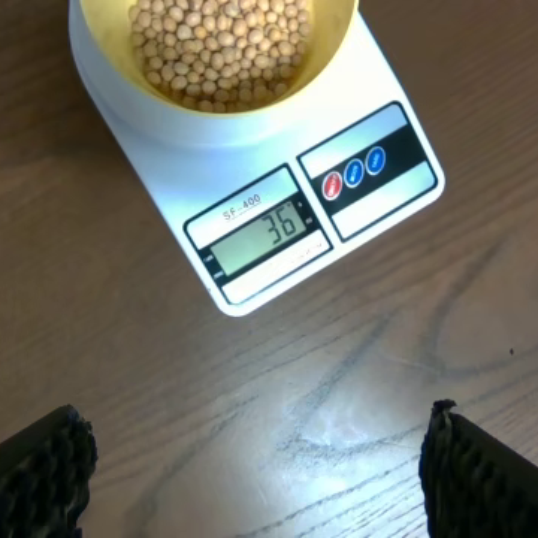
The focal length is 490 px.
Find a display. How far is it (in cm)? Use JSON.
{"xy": [277, 226], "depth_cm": 27.1}
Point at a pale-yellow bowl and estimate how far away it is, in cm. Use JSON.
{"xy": [117, 30], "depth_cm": 22.4}
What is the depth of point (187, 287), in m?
0.286
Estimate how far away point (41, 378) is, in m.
0.280
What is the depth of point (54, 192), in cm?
27.9
